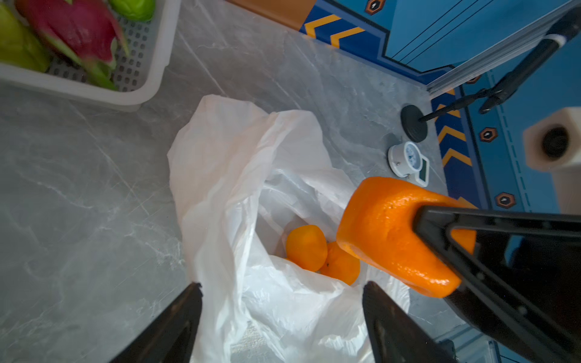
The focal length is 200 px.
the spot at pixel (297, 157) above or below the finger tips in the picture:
above
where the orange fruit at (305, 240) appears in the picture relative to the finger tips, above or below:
above
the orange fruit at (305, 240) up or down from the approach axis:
down
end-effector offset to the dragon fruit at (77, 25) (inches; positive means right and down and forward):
[-9.3, -5.1, 8.9]
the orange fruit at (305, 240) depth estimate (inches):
13.8
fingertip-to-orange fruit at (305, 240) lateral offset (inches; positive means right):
1.6
